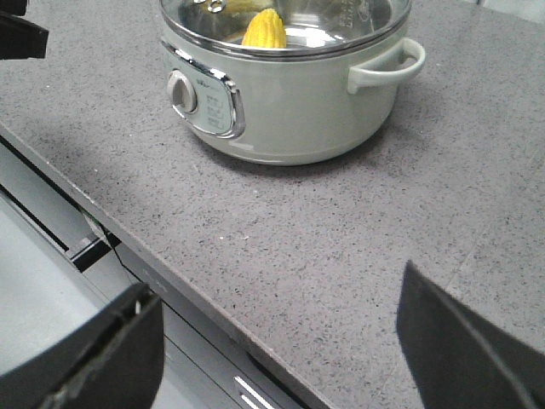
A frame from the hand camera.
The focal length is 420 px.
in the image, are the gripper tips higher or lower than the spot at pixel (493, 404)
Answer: Higher.
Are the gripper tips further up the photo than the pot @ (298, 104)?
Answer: No.
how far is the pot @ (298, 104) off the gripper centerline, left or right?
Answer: Right: 0.019 metres.
